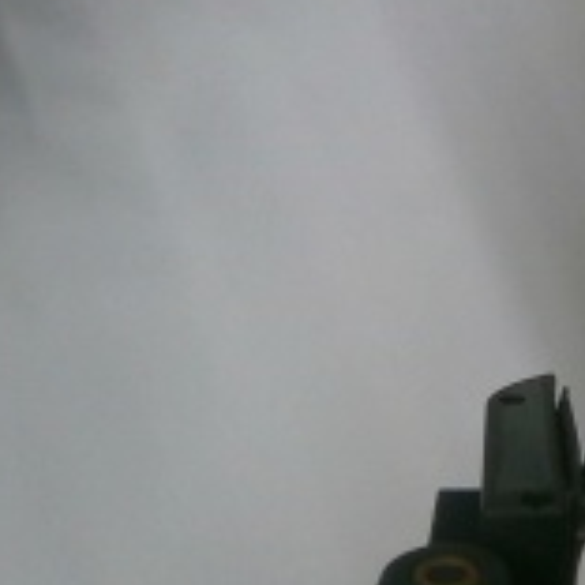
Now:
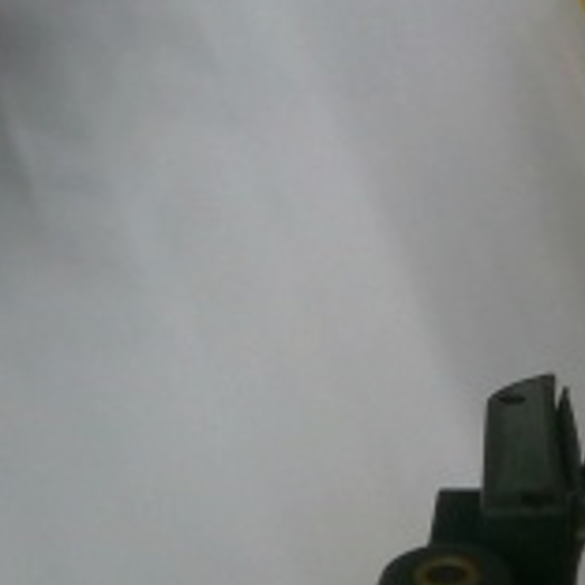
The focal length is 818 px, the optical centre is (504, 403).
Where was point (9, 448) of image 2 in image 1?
[4, 398]
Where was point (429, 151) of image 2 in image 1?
[491, 53]
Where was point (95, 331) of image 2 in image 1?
[103, 262]
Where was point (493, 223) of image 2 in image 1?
[566, 137]
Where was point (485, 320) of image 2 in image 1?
[558, 251]
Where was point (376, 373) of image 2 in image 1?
[431, 312]
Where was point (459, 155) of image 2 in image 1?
[526, 57]
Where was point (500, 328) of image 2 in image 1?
[575, 260]
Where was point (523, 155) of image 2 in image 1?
out of view
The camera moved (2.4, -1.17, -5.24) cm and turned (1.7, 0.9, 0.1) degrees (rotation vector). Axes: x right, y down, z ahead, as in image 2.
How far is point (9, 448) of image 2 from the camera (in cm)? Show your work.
In image 1: (4, 398)
Lens distortion: small
Without the rotation = (4, 398) rotated by (-1.7, -0.9, -0.1) degrees = (-14, 423)
Disparity in y = 423 - 448 = -25 px
Pixels from centre = 423 - 403 = 20 px
Depth = (focal length × move down - pixels from centre × move ahead) / disparity = (818 × (-1.17) - 20 × (-5.24)) / (-25) = (-957.06 - (-104.8)) / (-25) = -852.26 / (-25) = 34.1 cm
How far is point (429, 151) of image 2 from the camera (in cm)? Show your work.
In image 1: (491, 53)
Lens distortion: small
Without the rotation = (491, 53) rotated by (-1.7, -0.9, -0.1) degrees = (478, 81)
Disparity in y = 81 - 151 = -70 px
Pixels from centre = 81 - 403 = -322 px
Depth = (focal length × move down - pixels from centre × move ahead) / disparity = (818 × (-1.17) - (-322) × (-5.24)) / (-70) = (-957.06 - 1687.28) / (-70) = -2644.34 / (-70) = 37.8 cm
